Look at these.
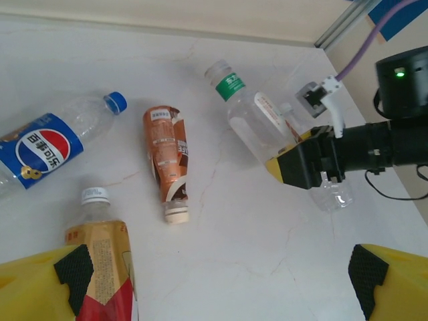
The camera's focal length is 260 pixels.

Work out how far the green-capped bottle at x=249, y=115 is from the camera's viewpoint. That's 14.7 in.
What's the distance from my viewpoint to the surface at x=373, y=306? I'd say 3.1 in.
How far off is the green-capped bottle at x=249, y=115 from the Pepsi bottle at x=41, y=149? Straight line: 10.3 in.
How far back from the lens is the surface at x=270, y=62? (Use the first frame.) 25.1 in.
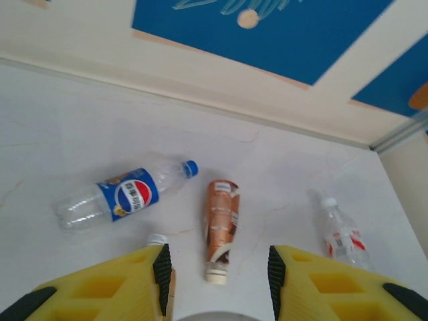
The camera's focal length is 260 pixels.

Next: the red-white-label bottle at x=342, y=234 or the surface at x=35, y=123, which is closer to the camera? Going with the surface at x=35, y=123.
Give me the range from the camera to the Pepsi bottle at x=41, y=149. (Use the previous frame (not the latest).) Looks like 11.4 in.
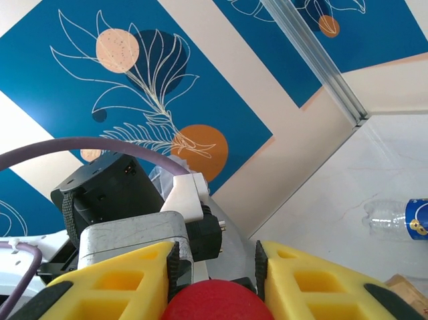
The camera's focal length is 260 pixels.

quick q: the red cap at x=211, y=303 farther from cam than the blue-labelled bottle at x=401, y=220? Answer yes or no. No
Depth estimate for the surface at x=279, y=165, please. The camera is 29.9 in from the surface at x=279, y=165.
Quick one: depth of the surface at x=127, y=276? Maybe 2.8 in.
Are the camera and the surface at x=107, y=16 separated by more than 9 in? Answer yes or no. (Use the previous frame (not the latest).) Yes
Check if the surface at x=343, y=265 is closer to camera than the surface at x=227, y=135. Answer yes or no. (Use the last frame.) Yes
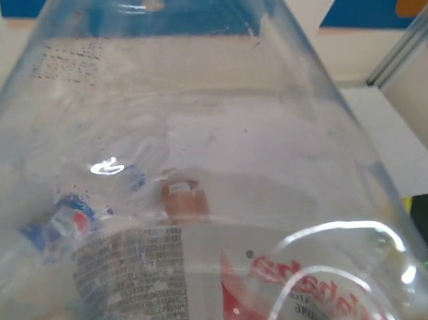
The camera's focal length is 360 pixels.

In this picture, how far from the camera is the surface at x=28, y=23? Depth: 18.9 in.
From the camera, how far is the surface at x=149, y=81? Approximately 10.8 in.
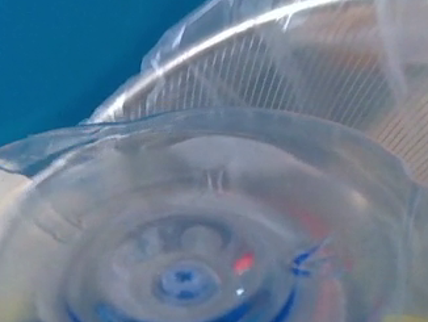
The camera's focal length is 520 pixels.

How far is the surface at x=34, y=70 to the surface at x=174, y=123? I get 2.4 in.
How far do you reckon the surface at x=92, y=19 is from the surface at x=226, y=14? Estimated: 2.1 in.
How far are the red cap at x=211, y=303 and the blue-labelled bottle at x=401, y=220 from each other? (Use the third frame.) Looks like 15.9 in.
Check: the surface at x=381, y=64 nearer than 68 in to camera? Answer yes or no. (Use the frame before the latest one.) Yes
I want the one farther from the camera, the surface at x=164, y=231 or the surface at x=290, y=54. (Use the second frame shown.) My answer is the surface at x=290, y=54.
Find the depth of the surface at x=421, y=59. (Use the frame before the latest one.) I'd say 32.9 in.
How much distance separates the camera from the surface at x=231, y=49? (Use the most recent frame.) The camera is 7.7 in from the surface at x=231, y=49.
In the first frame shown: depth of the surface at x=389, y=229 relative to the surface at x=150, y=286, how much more The gap is 9.4 in.
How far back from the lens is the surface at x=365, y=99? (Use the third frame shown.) 28.3 in from the camera.
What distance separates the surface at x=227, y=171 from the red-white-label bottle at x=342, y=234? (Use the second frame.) approx 10.2 in
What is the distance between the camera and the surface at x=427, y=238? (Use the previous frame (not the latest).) About 10.6 in.
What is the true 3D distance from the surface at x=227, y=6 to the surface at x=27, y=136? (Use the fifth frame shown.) Best guess: 4.0 in.
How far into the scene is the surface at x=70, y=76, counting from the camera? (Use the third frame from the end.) Approximately 24.2 in.
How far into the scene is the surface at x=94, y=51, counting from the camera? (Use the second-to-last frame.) The camera is 10.6 in from the surface at x=94, y=51.
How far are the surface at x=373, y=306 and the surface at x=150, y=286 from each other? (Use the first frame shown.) That's roughly 11.8 in.
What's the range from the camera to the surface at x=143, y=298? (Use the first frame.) Roughly 12.5 in from the viewpoint.
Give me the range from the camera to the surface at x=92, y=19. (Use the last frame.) The camera is 8.0 in from the surface at x=92, y=19.
